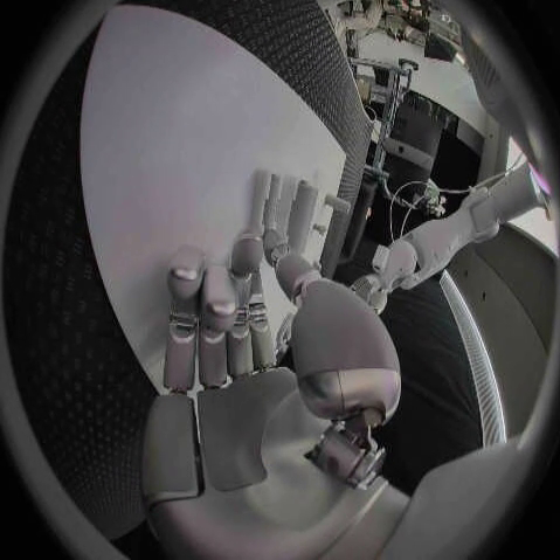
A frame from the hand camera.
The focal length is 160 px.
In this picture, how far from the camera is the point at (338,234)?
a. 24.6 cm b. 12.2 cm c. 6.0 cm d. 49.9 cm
d.
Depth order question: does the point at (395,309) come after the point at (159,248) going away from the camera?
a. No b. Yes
b.
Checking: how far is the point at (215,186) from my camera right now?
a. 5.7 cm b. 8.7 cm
b.
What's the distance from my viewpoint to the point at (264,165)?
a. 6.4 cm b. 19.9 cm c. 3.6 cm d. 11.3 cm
d.
